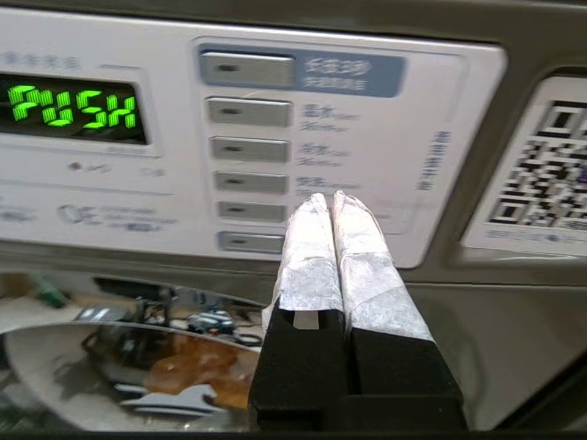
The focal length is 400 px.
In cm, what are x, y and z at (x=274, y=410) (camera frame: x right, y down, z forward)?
(-0.3, 3.1, 6.7)

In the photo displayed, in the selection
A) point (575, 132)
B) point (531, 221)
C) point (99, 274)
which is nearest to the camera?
point (575, 132)

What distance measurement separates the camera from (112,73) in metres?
0.130

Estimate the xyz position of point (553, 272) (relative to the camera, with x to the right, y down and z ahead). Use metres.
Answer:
(0.131, 0.026, 0.203)

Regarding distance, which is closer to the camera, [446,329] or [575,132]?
[575,132]

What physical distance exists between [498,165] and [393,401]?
0.120 m

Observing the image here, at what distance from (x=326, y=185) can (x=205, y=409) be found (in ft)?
0.992

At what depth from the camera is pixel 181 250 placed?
0.627ft

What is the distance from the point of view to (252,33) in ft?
0.390

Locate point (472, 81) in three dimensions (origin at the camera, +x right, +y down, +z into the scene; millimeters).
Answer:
(57, -44, 128)

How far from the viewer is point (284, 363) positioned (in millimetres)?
74

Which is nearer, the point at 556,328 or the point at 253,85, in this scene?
the point at 253,85

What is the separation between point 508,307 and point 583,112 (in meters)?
0.125

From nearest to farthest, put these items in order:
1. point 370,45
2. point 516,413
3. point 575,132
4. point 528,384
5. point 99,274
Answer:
point 370,45 → point 575,132 → point 99,274 → point 528,384 → point 516,413

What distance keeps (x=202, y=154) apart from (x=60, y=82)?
0.051 meters

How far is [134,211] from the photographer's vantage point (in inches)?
6.85

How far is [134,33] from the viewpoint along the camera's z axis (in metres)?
0.120

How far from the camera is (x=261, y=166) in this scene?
154 millimetres

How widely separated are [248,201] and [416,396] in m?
0.115

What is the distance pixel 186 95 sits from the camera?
0.134m

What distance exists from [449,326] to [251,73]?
19.1 cm

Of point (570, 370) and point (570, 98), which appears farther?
point (570, 370)

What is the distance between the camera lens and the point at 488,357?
27.3cm
